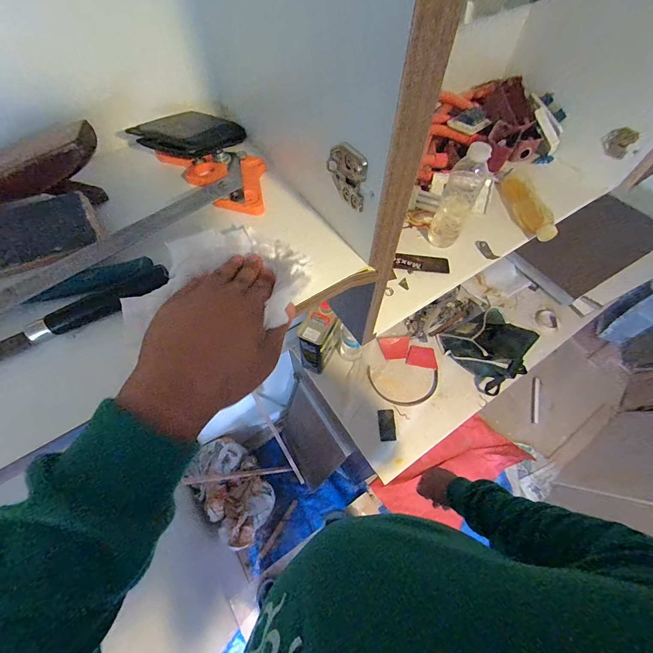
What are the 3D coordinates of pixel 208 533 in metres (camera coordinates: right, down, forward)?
(-0.495, 0.866, 1.318)

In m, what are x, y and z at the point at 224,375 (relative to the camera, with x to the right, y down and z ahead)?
(-0.074, 0.036, 0.228)

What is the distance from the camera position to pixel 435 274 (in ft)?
1.888

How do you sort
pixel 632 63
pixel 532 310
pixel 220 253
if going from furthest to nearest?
1. pixel 532 310
2. pixel 632 63
3. pixel 220 253

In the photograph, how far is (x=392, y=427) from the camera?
1029 mm

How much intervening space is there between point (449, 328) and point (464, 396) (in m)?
0.280

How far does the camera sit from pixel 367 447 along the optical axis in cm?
100.5

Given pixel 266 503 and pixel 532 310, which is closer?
pixel 532 310

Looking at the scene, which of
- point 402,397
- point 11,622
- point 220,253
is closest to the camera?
point 11,622

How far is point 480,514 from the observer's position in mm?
506

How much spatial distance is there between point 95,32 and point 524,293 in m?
1.374

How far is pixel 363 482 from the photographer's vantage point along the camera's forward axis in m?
1.643

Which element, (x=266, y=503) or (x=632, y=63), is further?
(x=266, y=503)

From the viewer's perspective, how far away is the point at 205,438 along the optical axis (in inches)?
58.30

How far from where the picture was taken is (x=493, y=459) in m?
1.745

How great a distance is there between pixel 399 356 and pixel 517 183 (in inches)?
26.35

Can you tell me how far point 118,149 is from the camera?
1.407 feet

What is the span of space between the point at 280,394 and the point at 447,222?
1318mm

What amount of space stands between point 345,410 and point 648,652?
815 millimetres

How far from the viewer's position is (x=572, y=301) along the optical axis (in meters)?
1.197

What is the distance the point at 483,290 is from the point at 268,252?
1149 millimetres

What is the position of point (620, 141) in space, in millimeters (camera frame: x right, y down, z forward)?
(582, -367, 623)

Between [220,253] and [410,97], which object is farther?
[220,253]
